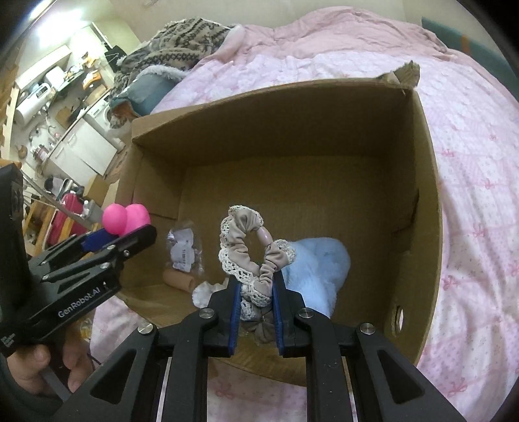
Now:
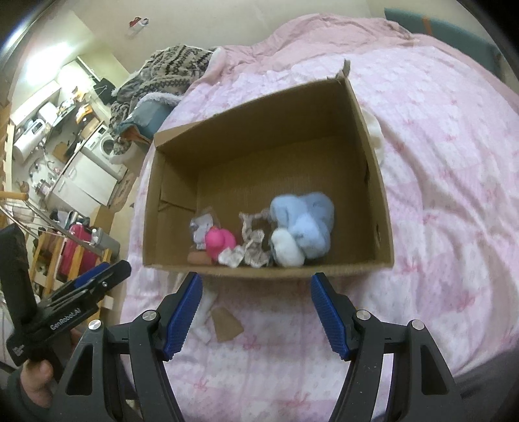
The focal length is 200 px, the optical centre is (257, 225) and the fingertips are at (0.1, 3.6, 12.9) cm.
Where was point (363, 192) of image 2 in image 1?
[389, 249]
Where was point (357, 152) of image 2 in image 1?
[393, 187]
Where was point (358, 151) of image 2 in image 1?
[397, 185]
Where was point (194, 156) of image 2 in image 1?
[180, 152]
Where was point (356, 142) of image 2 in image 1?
[398, 172]
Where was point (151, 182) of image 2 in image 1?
[122, 180]
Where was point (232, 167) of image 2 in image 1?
[226, 172]
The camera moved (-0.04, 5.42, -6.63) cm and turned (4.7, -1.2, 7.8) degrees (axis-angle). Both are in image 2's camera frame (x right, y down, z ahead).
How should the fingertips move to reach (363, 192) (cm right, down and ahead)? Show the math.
Match in image 1: (389, 249)
Lens distortion: large, but it mostly cancels out here
Corrected for the turn = (389, 249) rotated by (-4.7, 1.2, -7.8) degrees = (400, 247)
Parallax in y = 247 - 192 = 55 px
Pixels from centre = 247 - 225 = 22 px
Depth = (focal length * move down - pixels from centre * move ahead) / parallax = (200 * 5.42 - 22 * (-6.63)) / 55 = (1084 - (-145.86)) / 55 = 1229.86 / 55 = 22.4 cm
Right of the camera: about 13.2 cm
Down from the camera: about -4.0 cm
Offset = (right, down, depth) - fingertips = (13.2, -4.0, 22.4) - (0.1, 3.6, 12.9) = (13.1, -7.6, 9.5) cm
If I closed now, would that point be between the fingertips? no
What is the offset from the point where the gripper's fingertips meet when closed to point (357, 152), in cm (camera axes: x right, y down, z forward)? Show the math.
Match in image 1: (393, 187)
Lens distortion: too large to triangulate
Depth by eye: about 22.2 cm
Right of the camera: about 12.7 cm
Down from the camera: about -9.3 cm
Offset = (right, down, depth) - fingertips = (12.7, -9.3, 22.2) - (0.1, 3.6, 12.9) = (12.6, -12.9, 9.3) cm
If I closed now, would that point be between the fingertips? no
